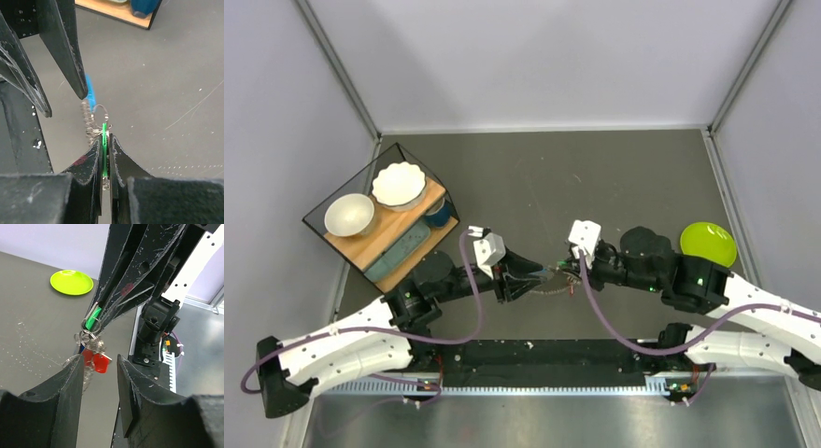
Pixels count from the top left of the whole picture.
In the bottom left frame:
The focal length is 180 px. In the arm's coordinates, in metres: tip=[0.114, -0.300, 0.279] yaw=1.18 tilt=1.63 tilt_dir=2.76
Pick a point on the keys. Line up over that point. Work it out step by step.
Keys: pixel (95, 359)
Spot straight below the gripper: (79, 443)
Error right in the picture: about -0.001 m
Error up in the picture: about 0.014 m
Picture right, in the arm's axes = (cos(yaw), sin(yaw)) = (cos(1.18), sin(1.18)) = (0.381, 0.925)
Picture up, in the arm's axes = (-sin(yaw), cos(yaw)) = (-0.925, 0.381)
Move = error right * picture right + error up * picture up = -0.001 * (0.381, 0.925) + 0.014 * (-0.925, 0.381) = (-0.013, 0.004) m
Goal = tip + move = (0.114, -0.300) + (-0.013, 0.004) = (0.101, -0.296) m
Length of the move = sqrt((-0.013)^2 + 0.004^2) = 0.014 m
Lined up to begin with (within 0.02 m)? 0.014 < 0.02, so yes
